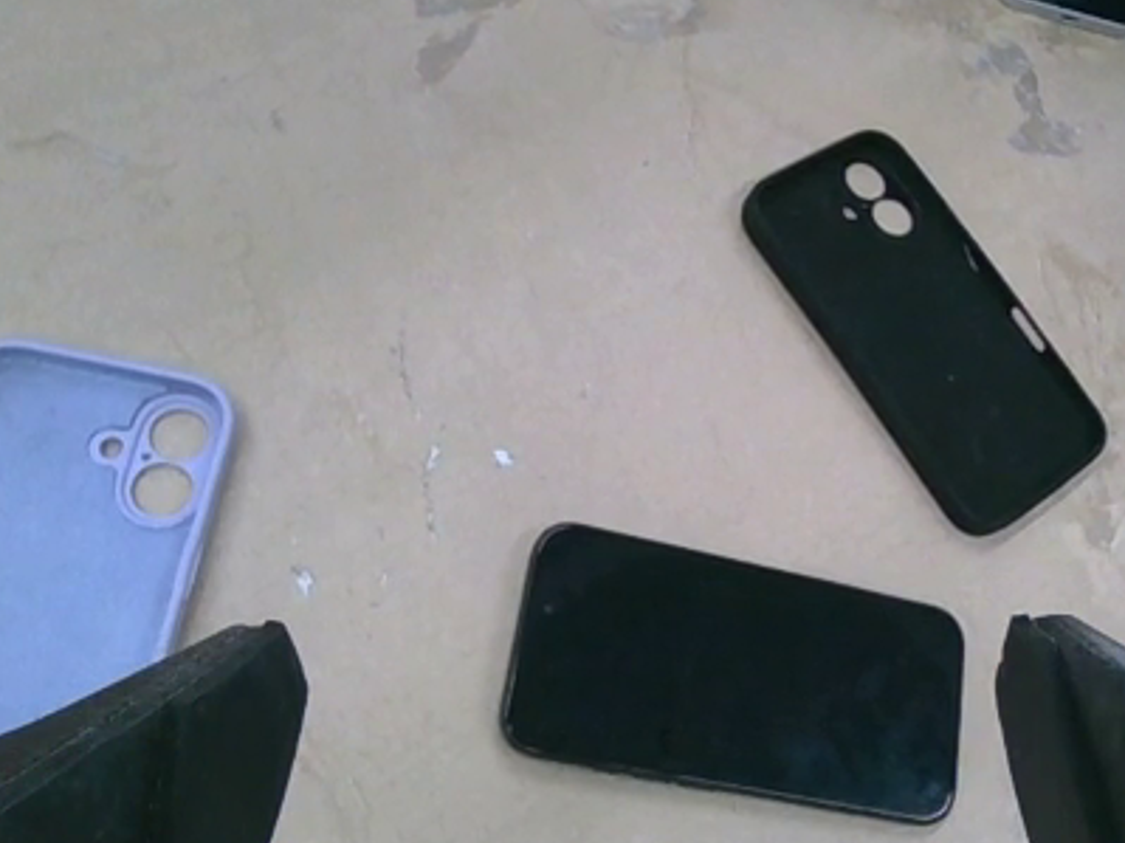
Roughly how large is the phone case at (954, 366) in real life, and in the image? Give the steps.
Real size ≈ 15.3 cm
Opposite edges: (806, 157), (1047, 498)
Size in pixels = √((1047 − 806)² + (498 − 157)²) = 418 px
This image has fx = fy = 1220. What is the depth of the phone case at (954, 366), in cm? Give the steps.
Distance from the camera = focal length × real size / size in pixels = 1220 × 15.3 / 418 = 44.7 cm
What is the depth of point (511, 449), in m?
0.38
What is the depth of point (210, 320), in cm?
36.8
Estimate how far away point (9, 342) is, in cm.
34.3
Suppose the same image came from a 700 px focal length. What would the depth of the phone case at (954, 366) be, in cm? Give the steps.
Distance from the camera = focal length × real size / size in pixels = 700 × 15.3 / 418 = 25.6 cm
